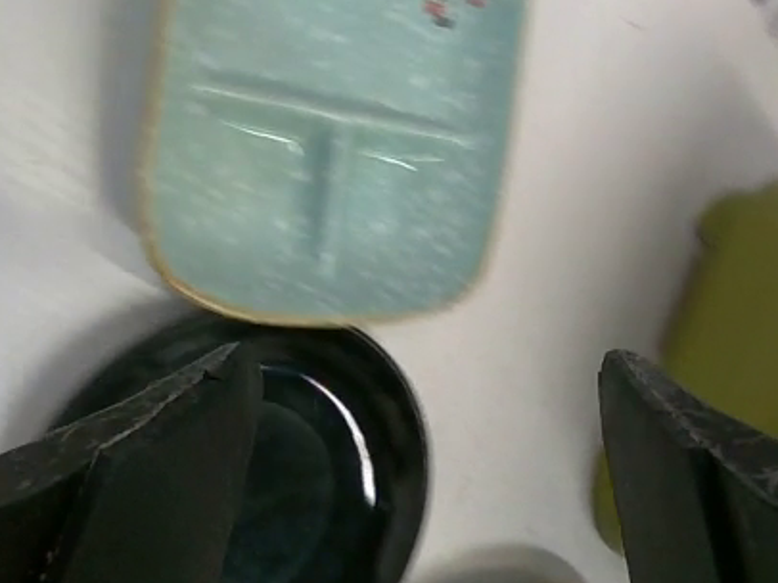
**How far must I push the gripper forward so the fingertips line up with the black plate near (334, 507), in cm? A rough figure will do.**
~3 cm

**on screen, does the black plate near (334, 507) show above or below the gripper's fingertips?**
below

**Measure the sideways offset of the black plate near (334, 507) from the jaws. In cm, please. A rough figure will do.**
4 cm left

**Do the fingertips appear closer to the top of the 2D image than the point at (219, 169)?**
no

